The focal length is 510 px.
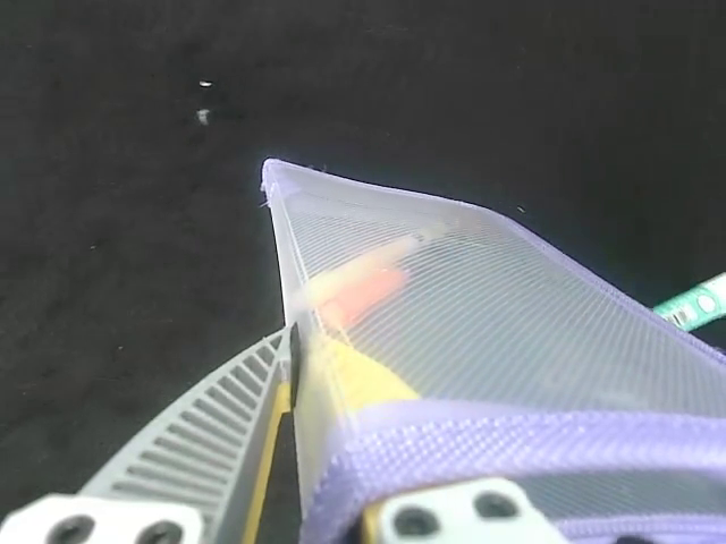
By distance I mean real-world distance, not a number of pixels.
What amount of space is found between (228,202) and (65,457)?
0.544ft

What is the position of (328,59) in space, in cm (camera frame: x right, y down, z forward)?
(-1.2, -11.5, 28.8)

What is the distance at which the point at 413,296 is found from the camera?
205 mm

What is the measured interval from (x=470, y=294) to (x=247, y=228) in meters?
0.13

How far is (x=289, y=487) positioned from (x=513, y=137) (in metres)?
0.24

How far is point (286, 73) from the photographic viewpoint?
0.29 m

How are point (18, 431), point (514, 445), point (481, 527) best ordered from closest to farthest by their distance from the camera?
1. point (481, 527)
2. point (514, 445)
3. point (18, 431)

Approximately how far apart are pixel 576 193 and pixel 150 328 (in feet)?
0.84

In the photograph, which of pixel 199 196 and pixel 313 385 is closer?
pixel 313 385

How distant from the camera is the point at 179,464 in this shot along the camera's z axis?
85 millimetres

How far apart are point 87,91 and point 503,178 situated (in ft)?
0.77

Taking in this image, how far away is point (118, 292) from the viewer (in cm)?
28.3

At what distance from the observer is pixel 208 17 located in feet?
0.93

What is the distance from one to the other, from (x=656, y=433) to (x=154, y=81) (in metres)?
0.28

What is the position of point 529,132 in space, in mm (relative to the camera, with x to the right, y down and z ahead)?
(103, -77, 300)

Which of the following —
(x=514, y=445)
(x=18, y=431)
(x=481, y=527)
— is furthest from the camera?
(x=18, y=431)

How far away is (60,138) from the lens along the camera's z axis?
27.7cm

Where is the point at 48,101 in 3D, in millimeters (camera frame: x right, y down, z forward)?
(-161, -87, 276)

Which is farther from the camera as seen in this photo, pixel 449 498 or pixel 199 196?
pixel 199 196

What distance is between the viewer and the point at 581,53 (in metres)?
0.30

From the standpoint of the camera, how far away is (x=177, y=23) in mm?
281

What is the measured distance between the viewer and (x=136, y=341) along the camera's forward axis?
0.28 meters

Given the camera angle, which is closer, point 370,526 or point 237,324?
point 370,526
